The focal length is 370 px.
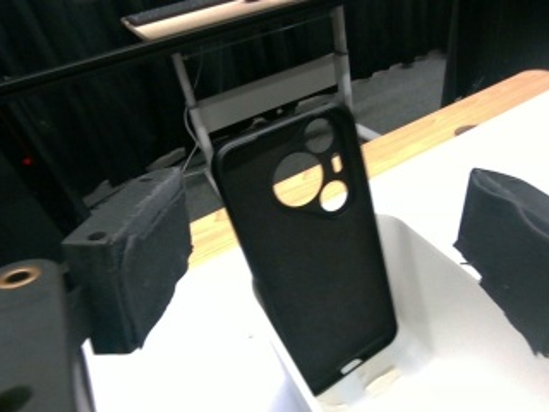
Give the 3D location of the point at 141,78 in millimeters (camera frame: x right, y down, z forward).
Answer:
(-633, -613, 1814)

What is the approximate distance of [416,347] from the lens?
0.764 ft

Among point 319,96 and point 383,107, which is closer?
point 383,107

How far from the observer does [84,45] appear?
1.65 meters

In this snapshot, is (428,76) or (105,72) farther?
(428,76)

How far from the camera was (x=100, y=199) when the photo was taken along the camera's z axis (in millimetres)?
1896

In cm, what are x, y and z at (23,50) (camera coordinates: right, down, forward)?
(-103.6, -64.3, 159.2)

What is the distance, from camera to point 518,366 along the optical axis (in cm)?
15.9

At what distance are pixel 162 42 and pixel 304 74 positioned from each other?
3.208 ft

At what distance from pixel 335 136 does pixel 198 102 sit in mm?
1535

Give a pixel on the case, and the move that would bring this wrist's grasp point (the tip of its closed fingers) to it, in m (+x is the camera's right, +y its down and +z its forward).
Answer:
[306,249], offset (-0.001, 0.017, 0.085)

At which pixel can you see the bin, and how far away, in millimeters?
(458,344), 195 millimeters

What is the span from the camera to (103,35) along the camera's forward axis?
65.66 inches

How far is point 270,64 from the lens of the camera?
6.552ft

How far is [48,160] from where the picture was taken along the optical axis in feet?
3.97

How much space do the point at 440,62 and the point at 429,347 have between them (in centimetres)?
268.4

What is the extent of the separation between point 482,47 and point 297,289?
4.964 ft

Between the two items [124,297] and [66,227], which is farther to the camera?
[66,227]

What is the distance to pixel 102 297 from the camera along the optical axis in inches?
2.82
